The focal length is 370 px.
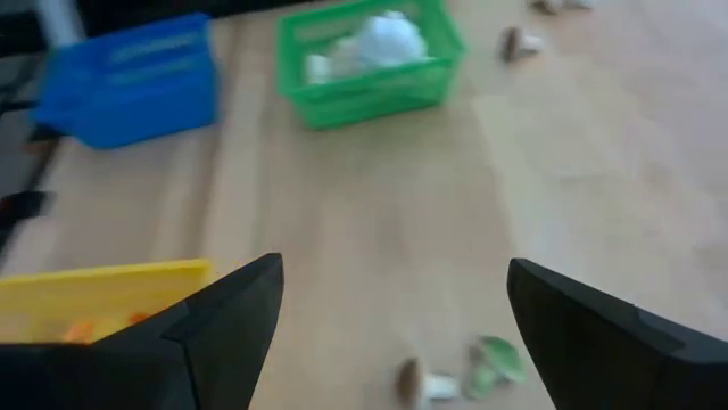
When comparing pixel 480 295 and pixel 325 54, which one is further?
pixel 325 54

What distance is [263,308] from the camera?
0.09 m

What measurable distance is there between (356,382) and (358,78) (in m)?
0.22

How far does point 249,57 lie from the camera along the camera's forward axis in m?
0.42

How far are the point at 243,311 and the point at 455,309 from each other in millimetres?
188

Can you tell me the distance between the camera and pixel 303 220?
29.3 cm

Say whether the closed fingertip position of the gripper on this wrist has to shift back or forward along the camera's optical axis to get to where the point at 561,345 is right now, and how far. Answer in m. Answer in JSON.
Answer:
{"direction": "back", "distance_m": 0.027}

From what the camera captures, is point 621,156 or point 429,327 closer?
point 429,327

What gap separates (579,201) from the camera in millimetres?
267

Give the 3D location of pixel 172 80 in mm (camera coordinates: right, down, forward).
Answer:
(-217, -142, 411)

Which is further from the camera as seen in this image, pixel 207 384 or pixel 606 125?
pixel 606 125

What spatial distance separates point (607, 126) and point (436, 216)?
163mm

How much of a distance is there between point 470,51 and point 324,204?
0.22 meters

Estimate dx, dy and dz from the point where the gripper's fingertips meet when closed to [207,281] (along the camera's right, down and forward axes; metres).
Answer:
(-0.102, 0.025, 0.102)

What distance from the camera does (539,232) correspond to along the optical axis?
0.26 metres

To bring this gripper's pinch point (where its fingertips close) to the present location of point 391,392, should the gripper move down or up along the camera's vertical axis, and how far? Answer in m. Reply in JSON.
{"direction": "down", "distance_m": 0.093}

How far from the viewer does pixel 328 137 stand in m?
0.34

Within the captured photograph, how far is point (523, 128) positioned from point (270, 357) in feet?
0.87

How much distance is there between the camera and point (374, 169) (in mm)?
309

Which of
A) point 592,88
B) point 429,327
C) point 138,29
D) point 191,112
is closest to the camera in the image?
point 429,327

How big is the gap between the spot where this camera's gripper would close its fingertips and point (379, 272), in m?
0.15

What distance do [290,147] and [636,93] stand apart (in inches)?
11.93

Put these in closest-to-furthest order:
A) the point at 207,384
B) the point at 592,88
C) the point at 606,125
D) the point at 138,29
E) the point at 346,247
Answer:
the point at 207,384
the point at 346,247
the point at 606,125
the point at 592,88
the point at 138,29

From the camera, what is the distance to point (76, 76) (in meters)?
0.38

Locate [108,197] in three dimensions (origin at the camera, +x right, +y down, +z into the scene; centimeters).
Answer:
(-23.6, -0.8, 33.6)

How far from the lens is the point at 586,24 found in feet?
1.20

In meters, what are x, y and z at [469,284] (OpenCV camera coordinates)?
(0.070, 0.052, 0.247)
